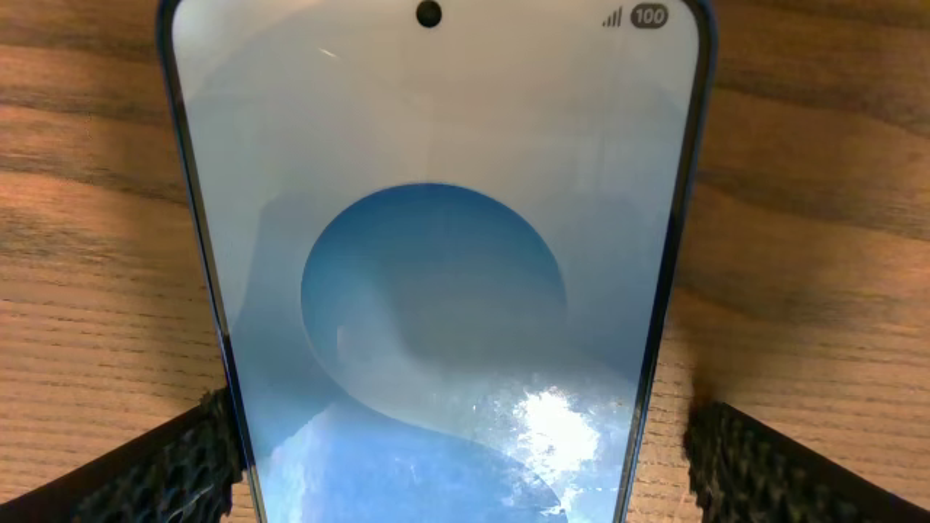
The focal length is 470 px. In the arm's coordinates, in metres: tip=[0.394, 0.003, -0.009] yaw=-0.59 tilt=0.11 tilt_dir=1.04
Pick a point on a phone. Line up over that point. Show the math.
Phone: pixel (441, 144)
Going straight down, the gripper lands at: (464, 429)
Error right in the picture ≈ -0.004 m
Error up in the picture ≈ 0.056 m
Picture right, in the arm's axes = (cos(yaw), sin(yaw)) = (cos(-0.59), sin(-0.59)) = (0.831, -0.556)
Picture up, in the arm's axes = (-sin(yaw), cos(yaw)) = (0.556, 0.831)
Move = error right × picture right + error up × picture up = -0.004 × (0.831, -0.556) + 0.056 × (0.556, 0.831) = (0.028, 0.049) m
Target = tip + move = (0.394, 0.003) + (0.028, 0.049) = (0.422, 0.052) m
Distance to move = √(0.028² + 0.049²) = 0.056 m
Lined up to begin with (within 0.02 m)? 0.056 ≥ 0.02, so no
